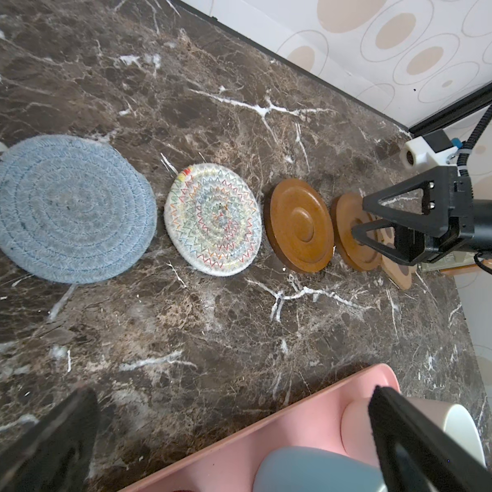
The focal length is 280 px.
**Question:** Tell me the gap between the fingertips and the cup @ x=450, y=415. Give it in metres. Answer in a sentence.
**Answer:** From the fingertips, the distance to the cup @ x=450, y=415 comes to 0.239 metres.

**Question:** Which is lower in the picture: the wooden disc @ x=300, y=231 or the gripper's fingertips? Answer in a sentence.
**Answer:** The gripper's fingertips are lower in the picture.

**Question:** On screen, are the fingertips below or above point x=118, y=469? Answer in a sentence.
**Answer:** In the picture, the fingertips are above point x=118, y=469.

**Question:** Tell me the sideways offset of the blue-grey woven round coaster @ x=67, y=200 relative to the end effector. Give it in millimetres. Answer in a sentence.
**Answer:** The sideways correction needed to align the end effector with the blue-grey woven round coaster @ x=67, y=200 is 115 millimetres left.

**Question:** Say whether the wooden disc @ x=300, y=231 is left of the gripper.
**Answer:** Nope

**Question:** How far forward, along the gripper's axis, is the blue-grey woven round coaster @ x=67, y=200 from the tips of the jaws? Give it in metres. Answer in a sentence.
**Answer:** The approach-axis offset between the TCP and the blue-grey woven round coaster @ x=67, y=200 is 0.127 metres.

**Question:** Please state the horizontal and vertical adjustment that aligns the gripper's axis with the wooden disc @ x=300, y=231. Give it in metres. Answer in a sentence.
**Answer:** To center the wooden disc @ x=300, y=231 on the tool axis, the gripper moves 0.081 metres right and 0.044 metres down.

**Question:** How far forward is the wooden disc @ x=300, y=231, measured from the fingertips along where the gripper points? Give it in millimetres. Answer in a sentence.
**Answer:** In the pointing direction, the distance still to close between the jaws and the wooden disc @ x=300, y=231 is 239 millimetres.

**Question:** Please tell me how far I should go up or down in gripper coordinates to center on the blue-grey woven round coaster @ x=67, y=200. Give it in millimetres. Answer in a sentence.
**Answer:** The up/down offset of the blue-grey woven round coaster @ x=67, y=200 from the tool axis, in the gripper's frame, is 28 millimetres up.

